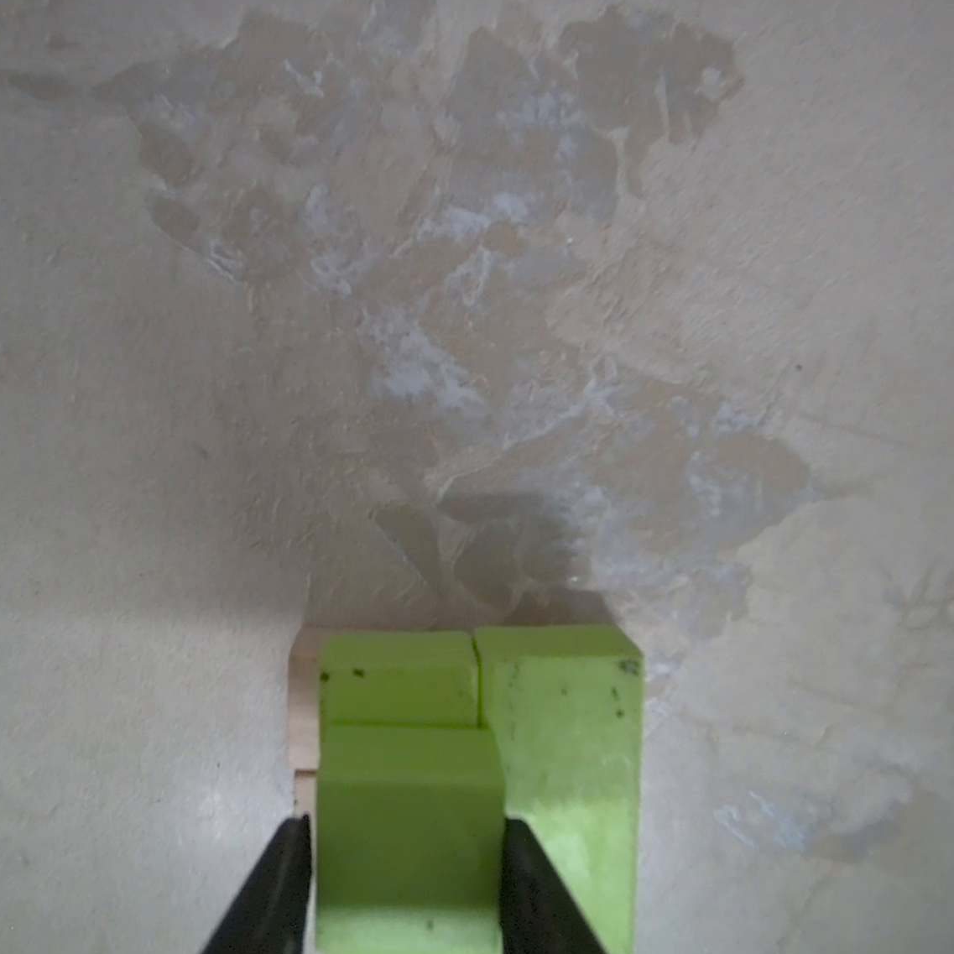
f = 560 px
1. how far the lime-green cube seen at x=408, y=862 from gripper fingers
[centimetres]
0.8
